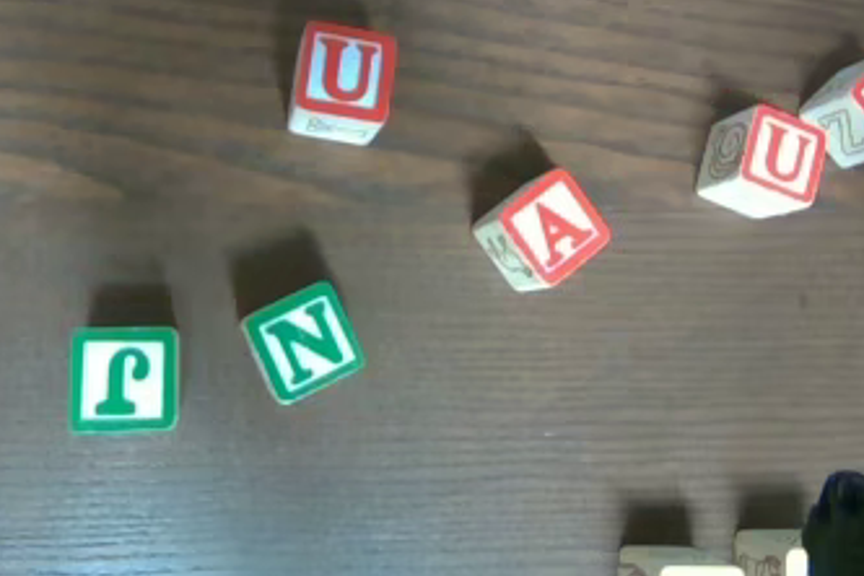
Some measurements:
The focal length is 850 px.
The red-lettered cube seen at <543, 232> stays put; if you carried the red-bordered cube seen at <346, 55> there, would you move it right or left across the image?
Right.
Would the green-faced cube seen at <123, 354> be too wide to fit between fingers spread 6 cm apart? Return a boolean.
False
In which direction, left or right, would the green-faced cube seen at <123, 354> need to slide to be horizontally centred in this wrist-camera image?
Right.
Is the red-lettered cube seen at <543, 232> narrow enough for the jaws at an opening of 8 cm? Return a boolean.
True
The red-lettered cube seen at <543, 232> doesn't move. Which direction in the frame, up or down, does the red-bordered cube seen at <346, 55> have to travel to reach it?
Down.
Assuming the green-faced cube seen at <123, 354> stays put, should the red-lettered cube seen at <543, 232> be carried down or up in the picture to reach it?
Down.
